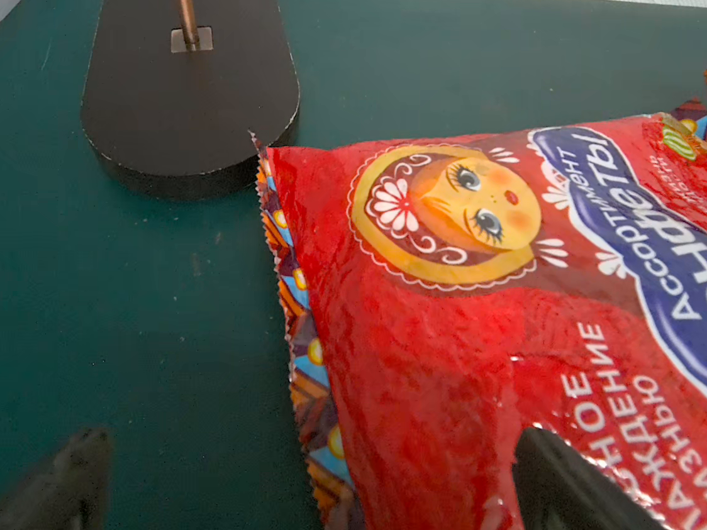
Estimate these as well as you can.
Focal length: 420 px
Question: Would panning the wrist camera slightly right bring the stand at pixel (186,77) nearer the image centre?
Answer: no

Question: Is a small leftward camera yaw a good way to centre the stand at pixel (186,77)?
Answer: yes

